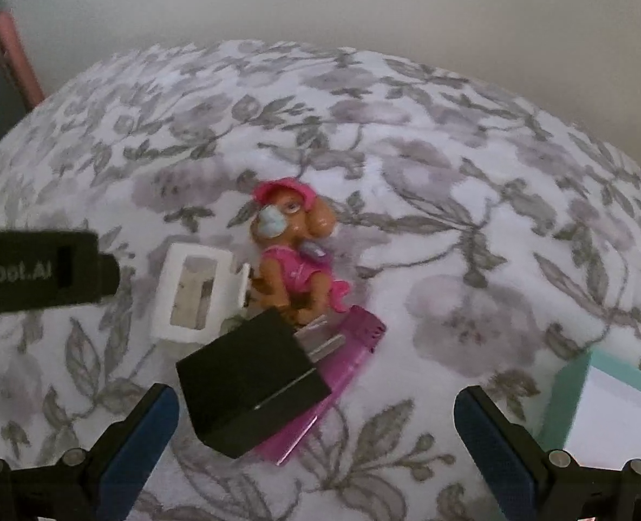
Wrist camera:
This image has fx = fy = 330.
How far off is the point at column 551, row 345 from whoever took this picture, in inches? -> Around 5.6 inches.
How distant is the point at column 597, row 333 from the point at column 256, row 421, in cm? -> Somewhere around 18.7 centimeters.
